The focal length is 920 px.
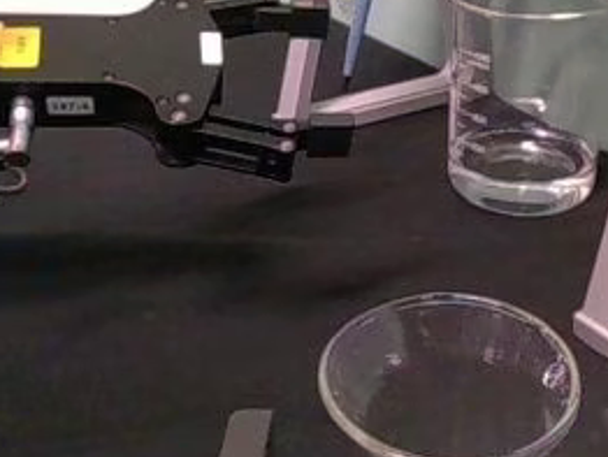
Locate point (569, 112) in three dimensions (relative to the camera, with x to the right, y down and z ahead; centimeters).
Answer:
(14.5, -6.3, 48.5)

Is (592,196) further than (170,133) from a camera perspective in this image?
Yes

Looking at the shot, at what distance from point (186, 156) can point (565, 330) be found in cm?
18.6

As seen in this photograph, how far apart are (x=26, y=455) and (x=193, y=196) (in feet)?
0.692

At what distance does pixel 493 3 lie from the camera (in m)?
0.523

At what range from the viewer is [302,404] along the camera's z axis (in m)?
0.373

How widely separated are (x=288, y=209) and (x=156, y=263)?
0.277ft

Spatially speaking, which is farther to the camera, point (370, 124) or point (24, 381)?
point (370, 124)

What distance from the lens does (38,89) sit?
0.355m

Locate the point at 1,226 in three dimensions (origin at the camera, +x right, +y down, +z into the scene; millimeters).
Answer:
(-163, -2, 516)

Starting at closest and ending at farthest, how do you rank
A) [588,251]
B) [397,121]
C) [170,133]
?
[170,133] → [588,251] → [397,121]

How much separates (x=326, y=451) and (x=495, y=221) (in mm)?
198

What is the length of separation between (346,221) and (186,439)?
180 millimetres

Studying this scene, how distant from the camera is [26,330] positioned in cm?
42.9

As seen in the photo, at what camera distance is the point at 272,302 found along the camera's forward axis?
1.435 feet

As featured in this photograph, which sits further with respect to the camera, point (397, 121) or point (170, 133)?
point (397, 121)

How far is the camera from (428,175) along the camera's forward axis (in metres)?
0.554

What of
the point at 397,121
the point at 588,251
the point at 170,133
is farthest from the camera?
the point at 397,121

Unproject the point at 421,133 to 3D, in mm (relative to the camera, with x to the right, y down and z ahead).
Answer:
(79, -64, 608)

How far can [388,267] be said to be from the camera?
0.461 m

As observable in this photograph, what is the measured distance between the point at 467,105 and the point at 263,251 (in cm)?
13.7

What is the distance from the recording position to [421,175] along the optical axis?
55.4cm

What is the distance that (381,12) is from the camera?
77.1cm
